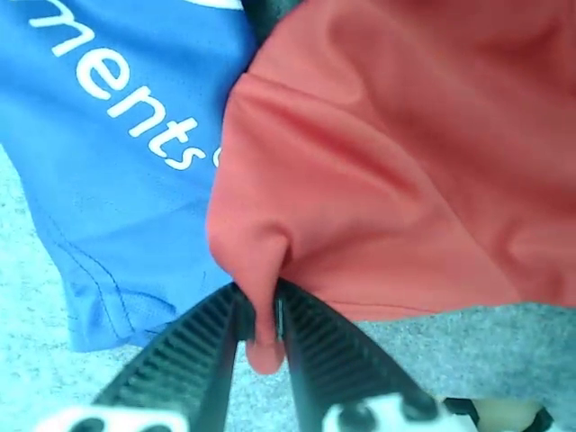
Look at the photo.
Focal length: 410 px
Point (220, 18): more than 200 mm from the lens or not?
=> no
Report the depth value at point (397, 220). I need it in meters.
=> 0.143 m
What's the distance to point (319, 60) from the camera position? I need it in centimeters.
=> 12.5 cm
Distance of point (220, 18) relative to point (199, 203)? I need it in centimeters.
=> 6.5 cm
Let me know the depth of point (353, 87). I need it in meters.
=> 0.128 m
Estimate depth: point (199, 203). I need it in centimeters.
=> 15.4 cm
